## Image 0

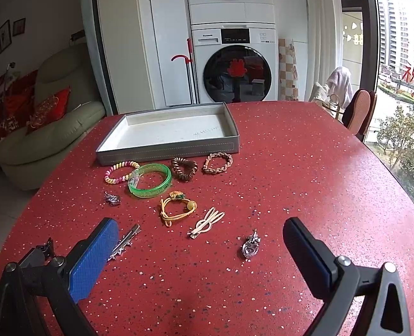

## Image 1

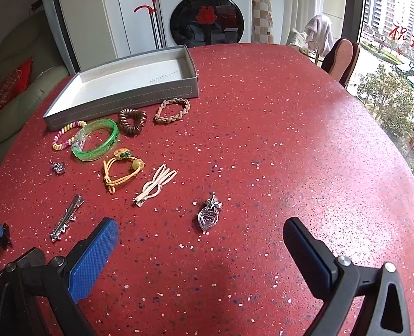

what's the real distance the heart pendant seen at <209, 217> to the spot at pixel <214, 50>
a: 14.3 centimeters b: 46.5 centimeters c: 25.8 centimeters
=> b
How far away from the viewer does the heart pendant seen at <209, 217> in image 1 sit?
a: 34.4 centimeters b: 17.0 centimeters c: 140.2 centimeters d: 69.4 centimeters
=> b
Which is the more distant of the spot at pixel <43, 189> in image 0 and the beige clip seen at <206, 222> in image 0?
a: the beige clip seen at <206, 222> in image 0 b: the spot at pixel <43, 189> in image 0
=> b
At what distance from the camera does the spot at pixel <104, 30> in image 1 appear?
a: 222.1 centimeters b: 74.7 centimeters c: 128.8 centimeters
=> b
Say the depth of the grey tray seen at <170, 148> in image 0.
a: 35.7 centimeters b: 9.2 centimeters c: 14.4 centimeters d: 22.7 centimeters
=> a
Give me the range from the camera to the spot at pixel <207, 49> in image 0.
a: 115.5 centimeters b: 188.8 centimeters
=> a
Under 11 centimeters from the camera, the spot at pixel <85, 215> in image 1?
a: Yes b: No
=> b
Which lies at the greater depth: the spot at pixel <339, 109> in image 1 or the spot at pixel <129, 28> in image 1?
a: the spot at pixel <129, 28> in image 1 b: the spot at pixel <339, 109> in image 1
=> a
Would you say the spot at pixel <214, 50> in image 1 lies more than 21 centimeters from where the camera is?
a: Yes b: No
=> a
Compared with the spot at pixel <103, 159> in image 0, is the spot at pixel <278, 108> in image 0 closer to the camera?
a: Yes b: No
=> b
